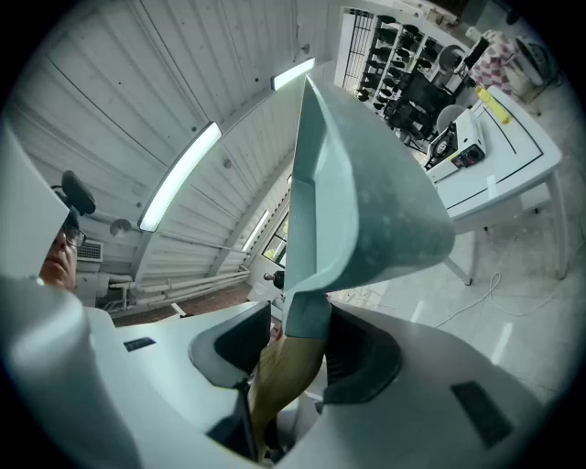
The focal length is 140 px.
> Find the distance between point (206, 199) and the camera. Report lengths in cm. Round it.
I'd say 193 centimetres.
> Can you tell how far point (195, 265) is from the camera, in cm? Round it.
Approximately 240 centimetres.
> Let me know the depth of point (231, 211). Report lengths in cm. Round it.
Depth: 269 centimetres.
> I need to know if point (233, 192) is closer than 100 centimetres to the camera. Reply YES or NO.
NO
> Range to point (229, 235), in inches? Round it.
Roughly 122 inches from the viewpoint.
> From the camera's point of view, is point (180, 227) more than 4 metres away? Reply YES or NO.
NO
